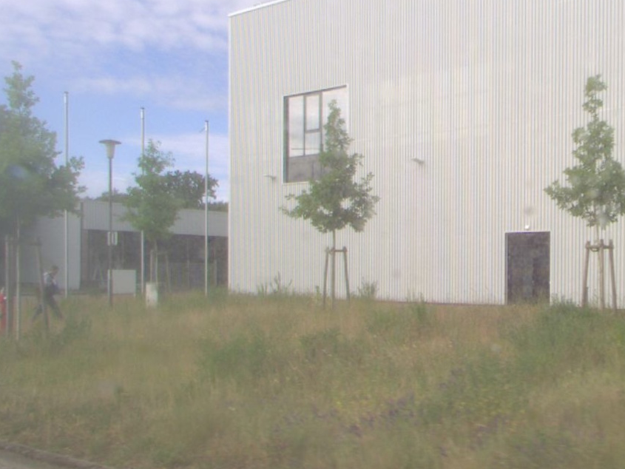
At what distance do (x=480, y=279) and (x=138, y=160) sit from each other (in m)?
13.6

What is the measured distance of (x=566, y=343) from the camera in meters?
8.97

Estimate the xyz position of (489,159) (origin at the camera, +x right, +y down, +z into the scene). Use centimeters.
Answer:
(715, -297, 2895)

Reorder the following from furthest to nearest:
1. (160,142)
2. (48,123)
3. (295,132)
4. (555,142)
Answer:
(295,132)
(160,142)
(555,142)
(48,123)

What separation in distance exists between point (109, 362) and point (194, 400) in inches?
107

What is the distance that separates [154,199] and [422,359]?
809 inches

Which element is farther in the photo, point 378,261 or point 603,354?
point 378,261

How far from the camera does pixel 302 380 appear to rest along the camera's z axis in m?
8.86

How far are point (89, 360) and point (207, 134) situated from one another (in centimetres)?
2485

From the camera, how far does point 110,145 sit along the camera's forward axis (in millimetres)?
25076

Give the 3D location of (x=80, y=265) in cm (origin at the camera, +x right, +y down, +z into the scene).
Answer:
(-1438, 199, 5104)

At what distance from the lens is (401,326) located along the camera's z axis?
14.5m

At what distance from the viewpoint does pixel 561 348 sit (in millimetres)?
9297

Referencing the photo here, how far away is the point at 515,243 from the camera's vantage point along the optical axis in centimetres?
2935

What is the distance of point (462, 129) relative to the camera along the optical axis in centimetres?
3000

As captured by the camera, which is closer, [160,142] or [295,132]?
[160,142]

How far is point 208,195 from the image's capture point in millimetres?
35789

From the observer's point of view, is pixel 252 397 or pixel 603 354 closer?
pixel 252 397

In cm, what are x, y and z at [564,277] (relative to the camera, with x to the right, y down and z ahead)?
(951, 151, 2629)

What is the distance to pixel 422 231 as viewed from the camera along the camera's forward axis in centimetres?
3129

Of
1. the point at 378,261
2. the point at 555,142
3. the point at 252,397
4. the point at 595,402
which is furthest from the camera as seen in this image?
the point at 378,261

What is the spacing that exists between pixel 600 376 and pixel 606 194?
8.78 m

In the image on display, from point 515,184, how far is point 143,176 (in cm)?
1399
